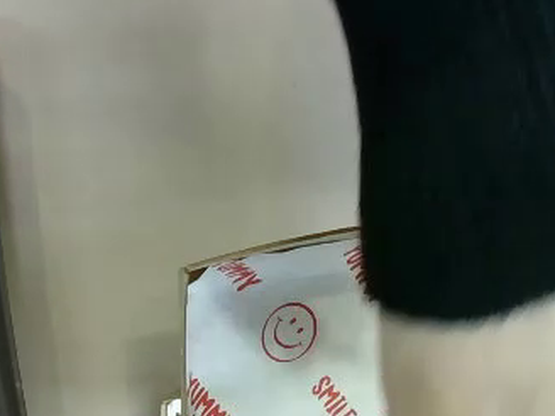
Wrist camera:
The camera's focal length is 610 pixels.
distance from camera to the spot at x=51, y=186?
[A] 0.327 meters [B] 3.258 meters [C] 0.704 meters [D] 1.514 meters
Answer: A
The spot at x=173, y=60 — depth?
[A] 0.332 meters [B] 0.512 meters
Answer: A
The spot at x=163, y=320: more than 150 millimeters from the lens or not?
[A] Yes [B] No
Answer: A
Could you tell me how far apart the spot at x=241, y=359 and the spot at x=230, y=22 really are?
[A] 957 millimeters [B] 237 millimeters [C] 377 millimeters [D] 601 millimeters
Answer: B
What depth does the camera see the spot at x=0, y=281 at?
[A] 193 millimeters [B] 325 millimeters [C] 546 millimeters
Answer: B
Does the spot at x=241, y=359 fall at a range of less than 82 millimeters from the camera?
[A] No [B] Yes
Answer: A
